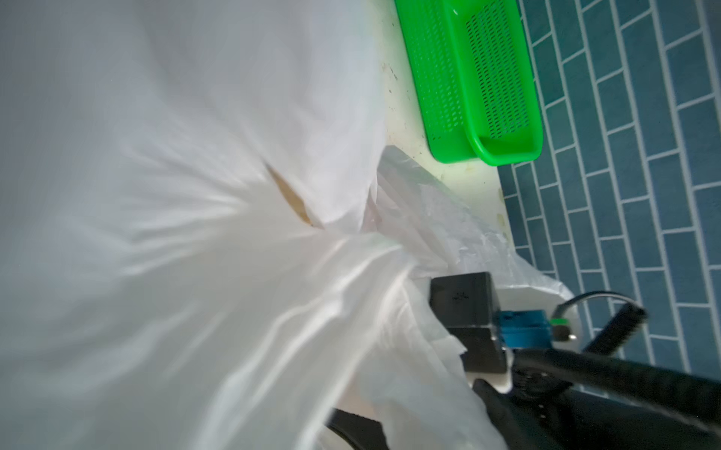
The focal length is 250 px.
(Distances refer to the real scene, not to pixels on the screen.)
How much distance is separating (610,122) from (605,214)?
16.7 centimetres

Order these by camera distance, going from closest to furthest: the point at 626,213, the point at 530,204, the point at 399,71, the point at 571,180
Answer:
the point at 399,71
the point at 626,213
the point at 571,180
the point at 530,204

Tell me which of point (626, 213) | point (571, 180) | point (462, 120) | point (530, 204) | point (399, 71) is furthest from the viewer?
point (530, 204)

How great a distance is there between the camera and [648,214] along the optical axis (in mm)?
472

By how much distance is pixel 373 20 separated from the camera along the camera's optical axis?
0.407m

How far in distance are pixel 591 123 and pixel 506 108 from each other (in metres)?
0.161

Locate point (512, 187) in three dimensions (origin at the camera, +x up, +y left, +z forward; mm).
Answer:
(137, -410, 641)

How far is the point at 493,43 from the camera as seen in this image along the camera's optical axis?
0.531 m

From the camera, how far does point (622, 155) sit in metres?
0.484

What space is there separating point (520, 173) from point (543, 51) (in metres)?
0.238

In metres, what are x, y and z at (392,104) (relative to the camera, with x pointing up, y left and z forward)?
(0.216, -0.067, 0.413)

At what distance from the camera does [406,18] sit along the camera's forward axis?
0.427 m

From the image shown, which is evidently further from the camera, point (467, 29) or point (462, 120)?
point (467, 29)

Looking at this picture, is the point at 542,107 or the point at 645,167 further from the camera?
the point at 542,107

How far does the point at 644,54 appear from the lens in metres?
0.443

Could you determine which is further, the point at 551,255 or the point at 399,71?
the point at 551,255

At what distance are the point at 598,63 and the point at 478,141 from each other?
370mm

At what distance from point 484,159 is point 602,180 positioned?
0.340 metres

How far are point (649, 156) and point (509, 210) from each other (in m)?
0.245

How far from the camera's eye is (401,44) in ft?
1.439

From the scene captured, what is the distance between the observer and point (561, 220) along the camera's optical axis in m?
0.573

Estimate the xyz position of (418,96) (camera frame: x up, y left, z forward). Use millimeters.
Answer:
(243, -118, 439)

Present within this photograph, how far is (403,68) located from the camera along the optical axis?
0.436 metres
